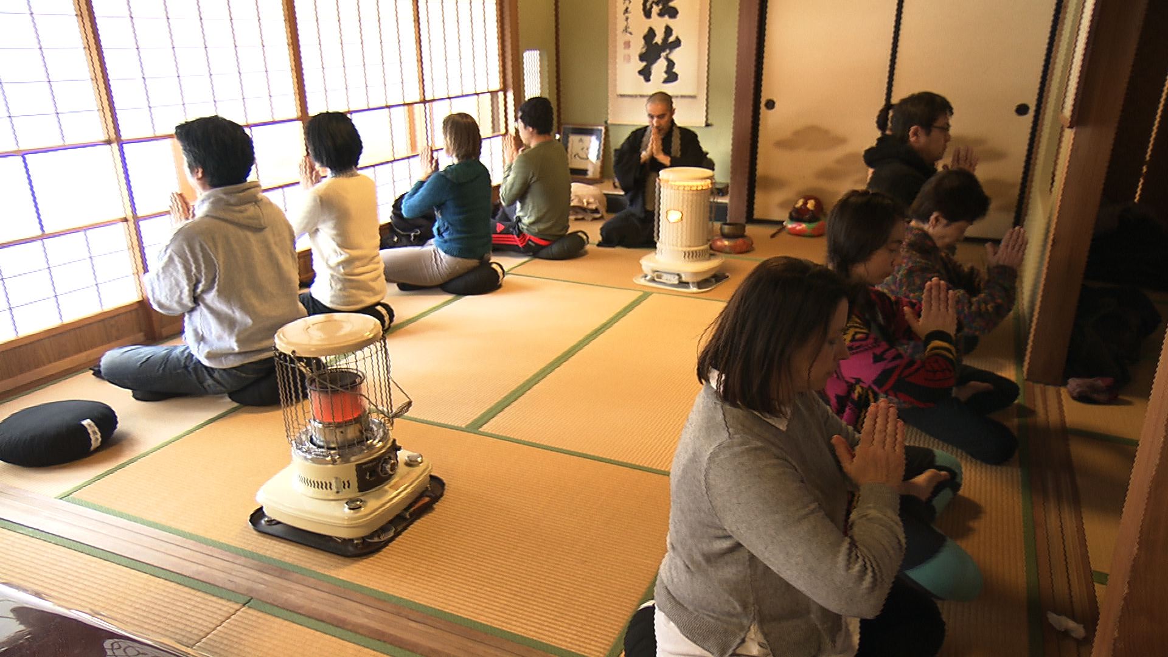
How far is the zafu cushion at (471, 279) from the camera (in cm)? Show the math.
Edges: (446, 292), (499, 263)
Physical span ~ 35.0 cm
Span in pixels = sqrt((499 - 446)**2 + (292 - 263)**2) = 60 px
Focal length ~ 790 px
Depth = focal length * physical span / span in pixels = 790 * 35.0 / 60 = 460.8 cm
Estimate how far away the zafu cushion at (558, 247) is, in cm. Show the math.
Edges: (536, 258), (585, 232)
Physical span ~ 36.8 cm
Span in pixels = sqrt((585 - 536)**2 + (258 - 232)**2) = 55 px
Depth = focal length * physical span / span in pixels = 790 * 36.8 / 55 = 528.6 cm
